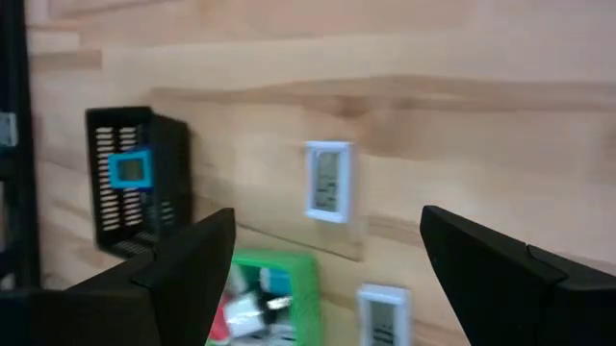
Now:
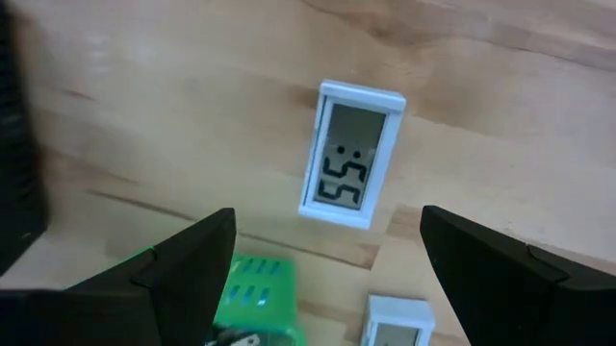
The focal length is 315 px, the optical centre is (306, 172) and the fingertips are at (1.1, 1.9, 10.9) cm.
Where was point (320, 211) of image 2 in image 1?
[315, 213]
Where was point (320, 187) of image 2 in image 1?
[316, 201]
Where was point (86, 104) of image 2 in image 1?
[212, 169]
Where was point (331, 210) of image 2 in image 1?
[321, 212]
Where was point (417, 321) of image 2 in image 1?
[393, 299]
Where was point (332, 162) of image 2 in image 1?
[321, 184]
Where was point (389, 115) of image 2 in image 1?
[340, 154]
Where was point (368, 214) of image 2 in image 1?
[343, 214]
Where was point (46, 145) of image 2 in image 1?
[195, 194]
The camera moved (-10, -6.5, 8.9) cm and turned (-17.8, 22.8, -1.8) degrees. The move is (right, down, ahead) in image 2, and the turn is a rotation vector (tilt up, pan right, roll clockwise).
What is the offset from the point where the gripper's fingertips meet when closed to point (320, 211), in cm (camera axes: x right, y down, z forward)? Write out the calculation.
Match in image 1: (315, 213)
Lens distortion: small
Corrected for the turn = (315, 213) rotated by (17.8, -22.8, 1.8) degrees = (183, 110)
Shift in x = 183 − 320 = -137 px
Pixels from centre = 183 − 306 = -123 px
Depth = (focal length × move right − pixels from centre × move ahead) / shift = (315 × (-10) − (-123) × 8.9) / (-137) = (-3150 − (-1094.7)) / (-137) = -2055.3 / (-137) = 15.0 cm
Right of the camera = (x − centre x) × depth / focal length = (320 − 306) × 15.0 / 315 = 0.7 cm
Down from the camera = (y − centre y) × depth / focal length = (211 − 172) × 15.0 / 315 = 1.9 cm
Offset = (right, down, depth) − fingertips = (0.7, 1.9, 15.0) − (1.1, 1.9, 10.9) = (-0.4, 0.0, 4.1) cm
Would closing now pinch that exact spot? no
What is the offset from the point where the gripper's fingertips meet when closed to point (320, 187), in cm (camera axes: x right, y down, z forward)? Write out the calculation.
Match in image 1: (316, 201)
Lens distortion: small
Corrected for the turn = (316, 201) rotated by (17.8, -22.8, 1.8) degrees = (184, 97)
Shift in x = 184 − 320 = -136 px
Pixels from centre = 184 − 306 = -122 px
Depth = (focal length × move right − pixels from centre × move ahead) / shift = (315 × (-10) − (-122) × 8.9) / (-136) = (-3150 − (-1085.8)) / (-136) = -2064.2 / (-136) = 15.2 cm
Right of the camera = (x − centre x) × depth / focal length = (320 − 306) × 15.2 / 315 = 0.7 cm
Down from the camera = (y − centre y) × depth / focal length = (187 − 172) × 15.2 / 315 = 0.7 cm
Offset = (right, down, depth) − fingertips = (0.7, 0.7, 15.2) − (1.1, 1.9, 10.9) = (-0.4, -1.2, 4.3) cm
Would closing now pinch that exact spot? no
